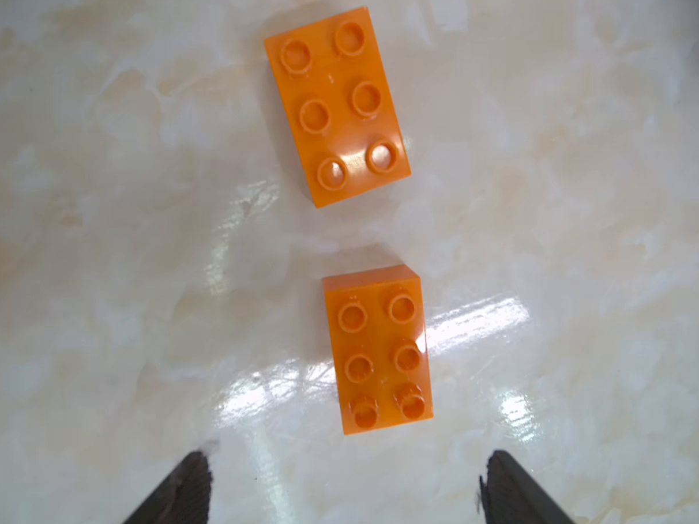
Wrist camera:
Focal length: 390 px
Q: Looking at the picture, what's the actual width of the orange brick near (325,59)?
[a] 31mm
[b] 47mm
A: [a] 31mm
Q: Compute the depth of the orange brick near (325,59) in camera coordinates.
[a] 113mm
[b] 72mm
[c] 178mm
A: [a] 113mm
